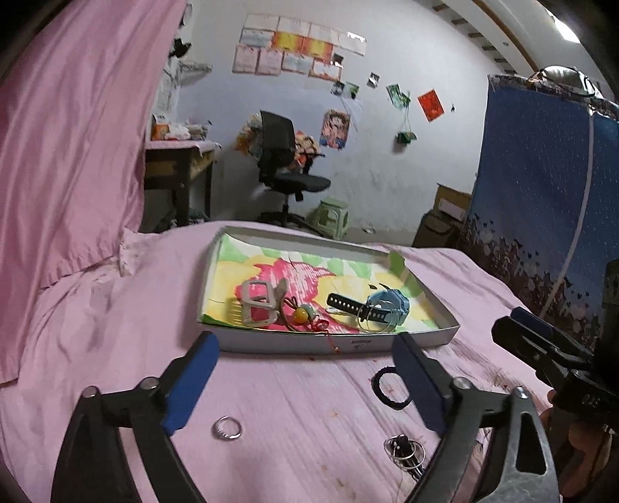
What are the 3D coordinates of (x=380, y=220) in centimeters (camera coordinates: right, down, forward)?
(81.5, -53.2, 246.3)

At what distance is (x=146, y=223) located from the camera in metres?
1.24

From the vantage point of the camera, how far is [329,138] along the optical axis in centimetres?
190.1

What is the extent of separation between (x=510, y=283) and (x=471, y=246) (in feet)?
1.20

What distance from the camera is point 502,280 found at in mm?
980

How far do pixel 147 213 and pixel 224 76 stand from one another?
126.9cm

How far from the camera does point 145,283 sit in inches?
10.62

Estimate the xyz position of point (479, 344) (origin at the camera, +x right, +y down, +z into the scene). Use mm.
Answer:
(282, 122, 297)

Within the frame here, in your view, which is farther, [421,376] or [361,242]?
[361,242]

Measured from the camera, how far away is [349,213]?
2.33 metres

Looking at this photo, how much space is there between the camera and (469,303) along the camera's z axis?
0.42 m

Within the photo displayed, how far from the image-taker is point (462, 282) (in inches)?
19.88

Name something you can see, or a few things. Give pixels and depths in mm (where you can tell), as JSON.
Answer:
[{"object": "shallow box lid tray", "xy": [341, 342], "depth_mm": 229}, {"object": "yellow bead", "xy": [300, 315], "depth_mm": 265}, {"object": "silver ring", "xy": [227, 428]}, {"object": "black hair tie", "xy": [391, 389]}, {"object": "blue watch", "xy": [387, 305], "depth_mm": 281}, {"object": "blue patterned panel", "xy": [542, 193]}]

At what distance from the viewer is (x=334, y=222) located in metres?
2.04

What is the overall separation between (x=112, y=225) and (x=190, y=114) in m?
1.54

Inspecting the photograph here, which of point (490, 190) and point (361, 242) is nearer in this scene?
point (490, 190)

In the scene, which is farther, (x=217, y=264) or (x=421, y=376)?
(x=217, y=264)

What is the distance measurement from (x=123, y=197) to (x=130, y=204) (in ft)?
0.12
